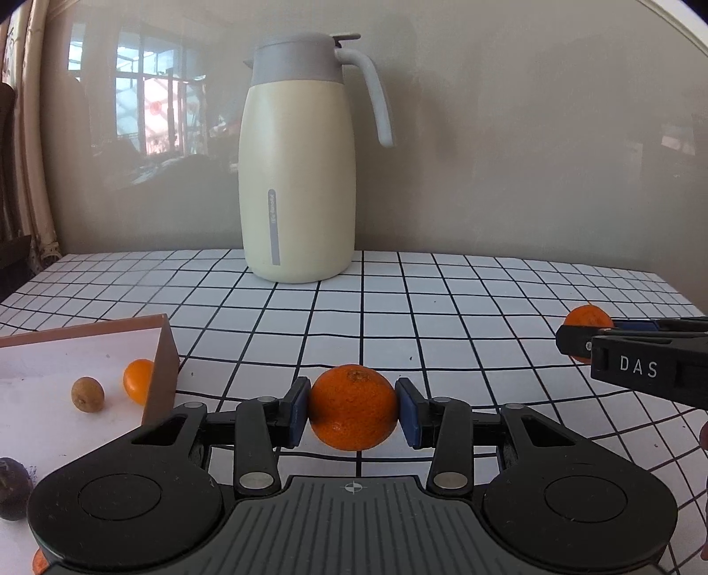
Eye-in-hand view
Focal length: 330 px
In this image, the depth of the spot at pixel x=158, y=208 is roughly 45.7 centimetres.
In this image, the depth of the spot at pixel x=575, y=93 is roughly 33.9 centimetres.
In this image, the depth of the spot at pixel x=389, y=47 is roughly 33.9 centimetres.
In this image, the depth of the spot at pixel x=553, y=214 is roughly 43.8 centimetres.
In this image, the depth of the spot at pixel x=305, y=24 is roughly 32.4 centimetres.
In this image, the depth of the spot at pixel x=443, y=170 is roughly 42.1 centimetres.
